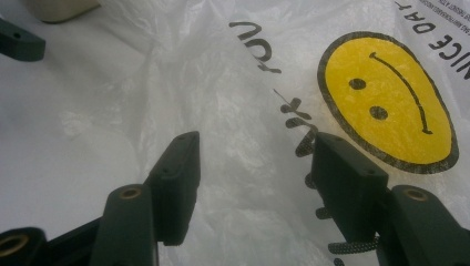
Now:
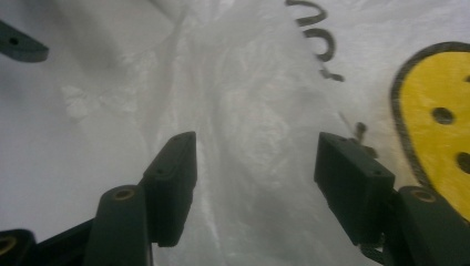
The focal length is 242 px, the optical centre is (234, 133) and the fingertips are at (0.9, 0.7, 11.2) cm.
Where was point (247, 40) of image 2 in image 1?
[200, 53]
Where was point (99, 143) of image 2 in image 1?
[93, 151]
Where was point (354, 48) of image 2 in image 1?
[285, 48]
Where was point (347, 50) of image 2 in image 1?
[280, 50]
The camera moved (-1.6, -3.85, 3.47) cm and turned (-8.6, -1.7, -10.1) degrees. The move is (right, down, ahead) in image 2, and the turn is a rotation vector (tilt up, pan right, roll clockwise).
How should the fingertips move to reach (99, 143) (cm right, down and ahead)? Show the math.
Match in image 1: (93, 151)
Lens distortion: small
With the camera's turn undone = (93, 151) rotated by (8.6, 1.7, 10.1) degrees = (104, 91)
Disparity in y = 91 - 143 = -52 px
Pixels from centre = 91 - 133 = -42 px
Depth = (focal length * move down - pixels from centre * move ahead) / disparity = (242 * (-3.85) - (-42) * 3.47) / (-52) = (-931.7 - (-145.74)) / (-52) = -785.96 / (-52) = 15.1 cm
Right of the camera = (x - centre x) * depth / focal length = (99 - 234) * 15.1 / 242 = -8.4 cm
Down from the camera = (y - centre y) * depth / focal length = (143 - 133) * 15.1 / 242 = 0.6 cm
From the fingertips = (right, down, depth) - fingertips = (-8.4, 0.6, 15.1) - (0.9, 0.7, 11.2) = (-9.3, -0.1, 3.9) cm
Between the fingers? no
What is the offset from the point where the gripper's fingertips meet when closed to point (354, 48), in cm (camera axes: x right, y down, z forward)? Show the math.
Match in image 1: (285, 48)
Lens distortion: small
With the camera's turn undone = (285, 48) rotated by (8.6, 1.7, 10.1) degrees = (315, 16)
Disparity in x = 315 - 354 = -39 px
Pixels from centre = 315 - 234 = 81 px
Depth = (focal length * move right - pixels from centre * move ahead) / disparity = (242 * (-1.6) - 81 * 3.47) / (-39) = (-387.2 - 281.07) / (-39) = -668.27 / (-39) = 17.1 cm
Right of the camera = (x - centre x) * depth / focal length = (354 - 234) * 17.1 / 242 = 8.5 cm
Down from the camera = (y - centre y) * depth / focal length = (48 - 133) * 17.1 / 242 = -6.0 cm
From the fingertips = (right, down, depth) - fingertips = (8.5, -6.0, 17.1) - (0.9, 0.7, 11.2) = (7.6, -6.7, 5.9) cm
Between the fingers? no
